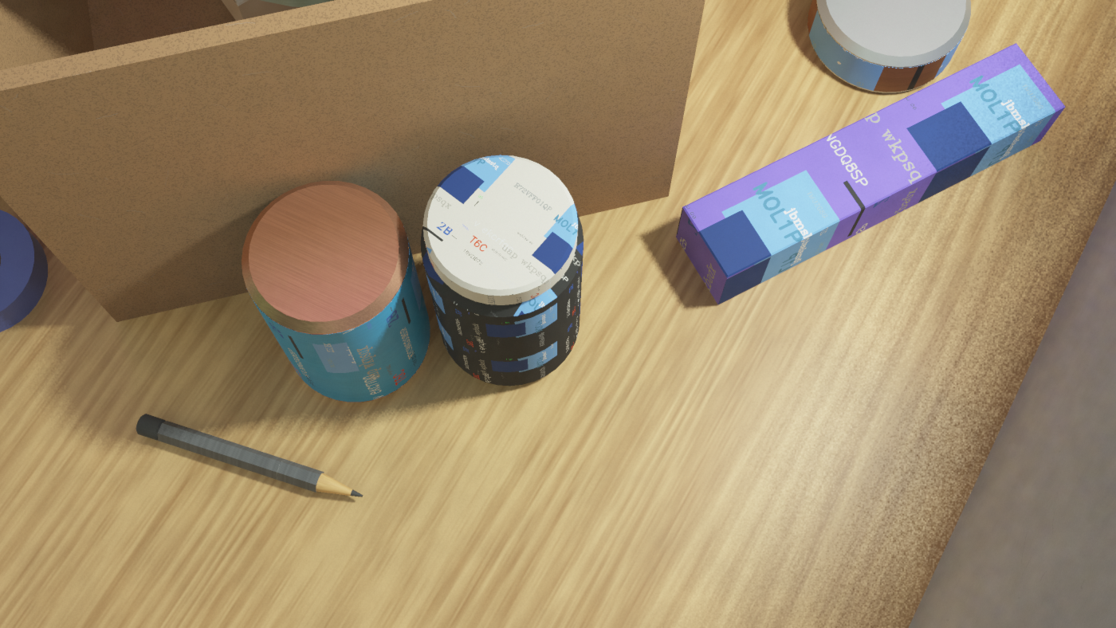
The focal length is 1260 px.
**please estimate depth for the can at <339, 289>**
Approximately 55.0cm.

**Report the depth value at the pencil at <240, 456>.**
Approximately 62.6cm.

**Which one's further back, the jar at <504, 268> or the box at <866, 172>?**
The box.

**What's the range from the camera to pixel <945, 44>?**
Approximately 68.3cm.

